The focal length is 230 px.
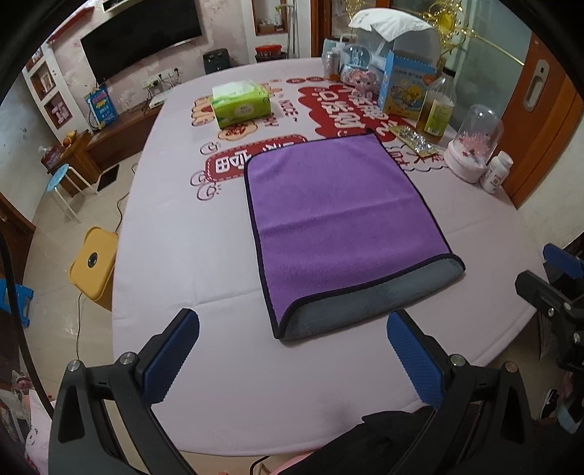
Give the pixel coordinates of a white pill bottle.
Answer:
(495,172)

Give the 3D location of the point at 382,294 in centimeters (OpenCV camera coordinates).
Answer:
(11.7, 5.9, 26.6)

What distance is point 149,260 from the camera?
1.026 feet

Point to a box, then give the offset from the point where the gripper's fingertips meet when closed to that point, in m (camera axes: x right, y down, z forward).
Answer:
[405, 88], offset (0.284, -0.429, 0.267)

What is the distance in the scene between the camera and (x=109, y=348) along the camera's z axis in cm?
89.1

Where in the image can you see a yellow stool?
(93, 263)

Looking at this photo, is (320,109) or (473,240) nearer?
(473,240)

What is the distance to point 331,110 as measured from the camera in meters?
0.481

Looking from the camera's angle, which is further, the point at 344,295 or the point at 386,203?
the point at 386,203

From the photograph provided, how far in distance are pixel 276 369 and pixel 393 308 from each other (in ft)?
0.540

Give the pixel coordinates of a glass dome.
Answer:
(473, 146)

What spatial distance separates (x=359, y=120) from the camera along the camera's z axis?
1.510 feet

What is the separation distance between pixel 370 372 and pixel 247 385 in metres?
0.149

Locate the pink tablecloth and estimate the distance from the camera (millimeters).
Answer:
(190,256), 313 millimeters

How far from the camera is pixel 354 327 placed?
25.8 centimetres

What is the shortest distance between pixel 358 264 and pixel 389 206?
122 millimetres

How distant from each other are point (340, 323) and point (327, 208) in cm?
17.2

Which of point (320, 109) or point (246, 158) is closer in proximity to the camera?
point (246, 158)

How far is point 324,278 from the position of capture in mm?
282

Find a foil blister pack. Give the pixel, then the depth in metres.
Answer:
[414, 141], 0.412 metres

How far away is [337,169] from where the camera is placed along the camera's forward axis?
373 mm

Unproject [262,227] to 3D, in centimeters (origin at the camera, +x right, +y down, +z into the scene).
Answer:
(-4.0, -3.0, 32.4)

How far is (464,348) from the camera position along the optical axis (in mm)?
227
